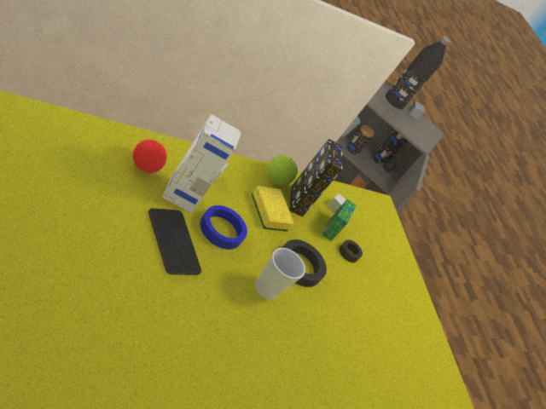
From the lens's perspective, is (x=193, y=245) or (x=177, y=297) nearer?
(x=177, y=297)

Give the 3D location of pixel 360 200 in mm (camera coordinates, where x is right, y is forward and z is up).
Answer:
(230, 1882, 10)

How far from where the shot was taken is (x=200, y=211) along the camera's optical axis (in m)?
1.54

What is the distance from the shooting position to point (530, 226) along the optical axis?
4.22m

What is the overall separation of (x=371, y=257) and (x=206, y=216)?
0.46 metres

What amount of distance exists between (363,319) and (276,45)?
805 millimetres

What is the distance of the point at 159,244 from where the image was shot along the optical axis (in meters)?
1.40

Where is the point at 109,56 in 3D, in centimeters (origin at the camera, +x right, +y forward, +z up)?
(-42.8, 187.5, 38.8)

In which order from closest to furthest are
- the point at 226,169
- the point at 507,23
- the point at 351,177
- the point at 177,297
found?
1. the point at 177,297
2. the point at 226,169
3. the point at 351,177
4. the point at 507,23

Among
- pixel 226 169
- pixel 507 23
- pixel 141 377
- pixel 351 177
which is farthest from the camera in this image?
pixel 507 23

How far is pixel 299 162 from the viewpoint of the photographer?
2.32 meters

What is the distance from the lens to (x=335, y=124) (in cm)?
222.4

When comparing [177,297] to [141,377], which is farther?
[177,297]

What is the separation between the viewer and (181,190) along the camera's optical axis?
1482 millimetres

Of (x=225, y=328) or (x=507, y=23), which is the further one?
(x=507, y=23)

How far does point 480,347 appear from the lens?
10.469 feet

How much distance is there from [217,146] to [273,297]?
1.085 ft

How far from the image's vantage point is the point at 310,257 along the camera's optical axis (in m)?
1.61

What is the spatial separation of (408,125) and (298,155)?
0.58m

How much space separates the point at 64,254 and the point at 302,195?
594 mm

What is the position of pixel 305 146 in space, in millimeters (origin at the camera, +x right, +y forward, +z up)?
(104, 2271, 185)

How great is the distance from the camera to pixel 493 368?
3.14 meters

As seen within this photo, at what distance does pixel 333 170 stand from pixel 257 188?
18.1cm
